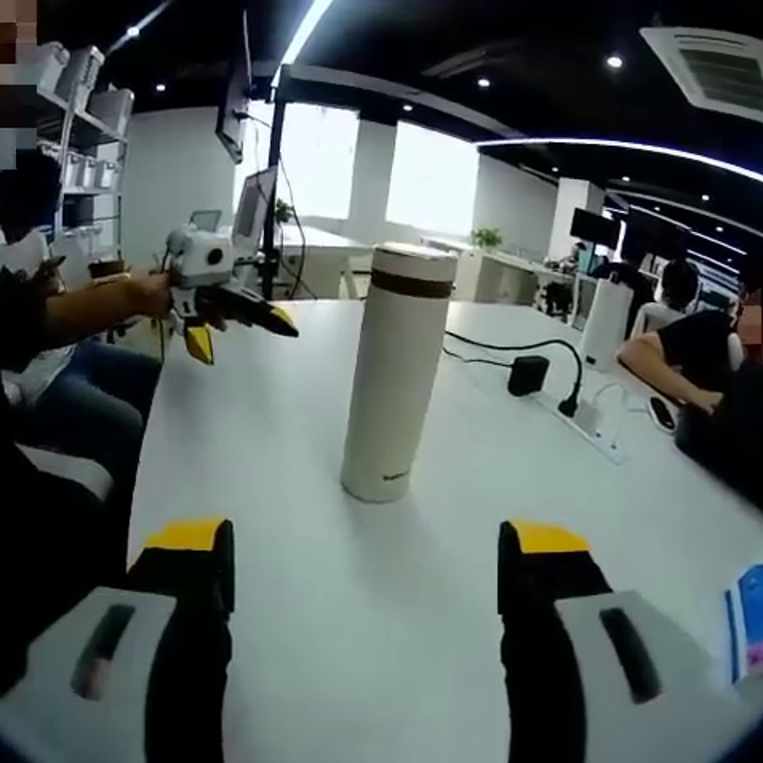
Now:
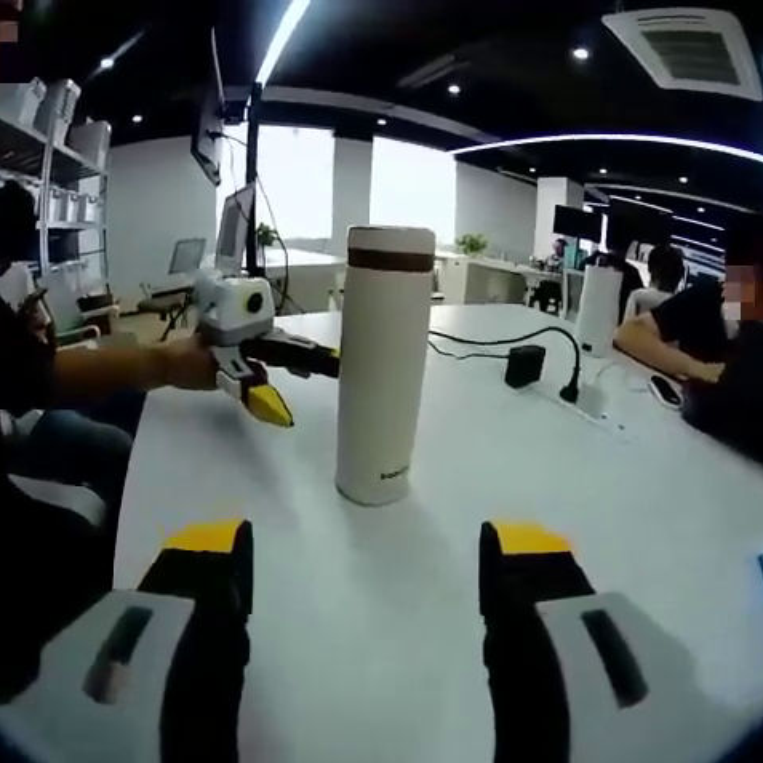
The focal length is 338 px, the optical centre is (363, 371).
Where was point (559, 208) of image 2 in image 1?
[578, 212]
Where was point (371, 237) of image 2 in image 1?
[396, 263]
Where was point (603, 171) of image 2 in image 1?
[626, 179]
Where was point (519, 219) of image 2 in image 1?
[537, 217]
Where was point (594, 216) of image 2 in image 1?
[612, 223]
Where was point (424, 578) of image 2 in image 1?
[415, 575]
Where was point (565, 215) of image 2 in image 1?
[583, 219]
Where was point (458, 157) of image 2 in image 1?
[481, 149]
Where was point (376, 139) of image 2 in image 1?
[401, 125]
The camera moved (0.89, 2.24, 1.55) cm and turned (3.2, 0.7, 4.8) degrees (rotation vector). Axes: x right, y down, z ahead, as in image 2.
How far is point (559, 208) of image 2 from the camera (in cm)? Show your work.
Same point in image 1: (578, 212)
Lens distortion: too large to triangulate
Estimated depth ≈ 304.5 cm
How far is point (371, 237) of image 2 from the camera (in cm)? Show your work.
Same point in image 1: (396, 263)
Lens distortion: too large to triangulate
Estimated depth ≈ 19.6 cm
